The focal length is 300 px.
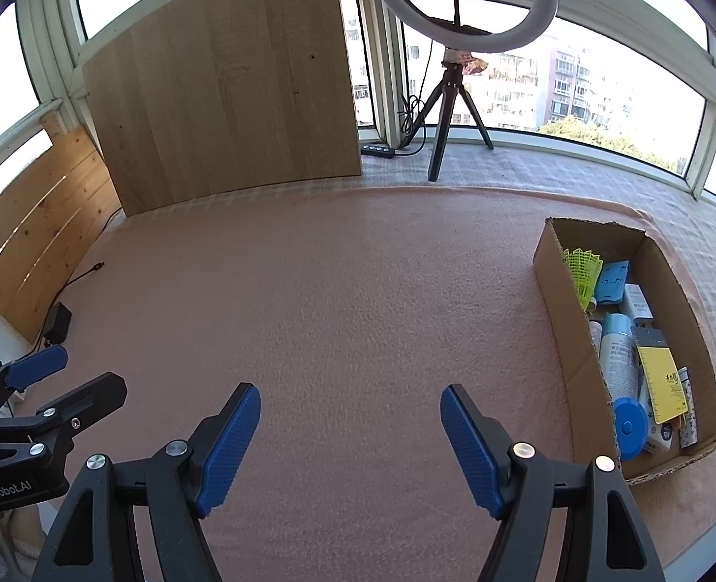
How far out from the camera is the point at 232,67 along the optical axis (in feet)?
1.17

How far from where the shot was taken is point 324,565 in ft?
0.50

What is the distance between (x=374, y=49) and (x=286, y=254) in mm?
384

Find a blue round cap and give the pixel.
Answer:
(631,427)

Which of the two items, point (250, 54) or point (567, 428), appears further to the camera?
point (250, 54)

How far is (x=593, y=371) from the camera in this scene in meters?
0.17

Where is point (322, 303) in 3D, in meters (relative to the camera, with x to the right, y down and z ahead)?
(-0.037, 0.013, 0.311)

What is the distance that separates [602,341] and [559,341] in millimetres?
47

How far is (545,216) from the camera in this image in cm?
36.3

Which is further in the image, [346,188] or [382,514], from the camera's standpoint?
[346,188]

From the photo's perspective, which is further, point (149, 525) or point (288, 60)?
point (288, 60)

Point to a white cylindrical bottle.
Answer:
[618, 360]

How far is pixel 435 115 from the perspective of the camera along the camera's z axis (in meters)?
0.53

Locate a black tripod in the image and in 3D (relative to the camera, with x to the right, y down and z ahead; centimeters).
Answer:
(446, 111), at (13.6, -27.5, 39.2)

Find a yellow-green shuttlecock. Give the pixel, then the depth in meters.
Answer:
(581, 272), 0.230 meters

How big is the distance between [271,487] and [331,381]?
0.349ft

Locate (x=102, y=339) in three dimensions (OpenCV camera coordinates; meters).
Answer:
(-0.369, 0.064, 0.319)

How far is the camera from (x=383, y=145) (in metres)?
0.54

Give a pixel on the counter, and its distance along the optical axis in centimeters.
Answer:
(348, 311), 30.1 centimeters

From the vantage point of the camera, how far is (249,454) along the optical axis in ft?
0.71

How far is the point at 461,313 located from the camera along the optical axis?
0.28 metres

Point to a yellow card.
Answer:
[660, 390]

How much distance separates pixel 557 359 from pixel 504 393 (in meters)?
0.07
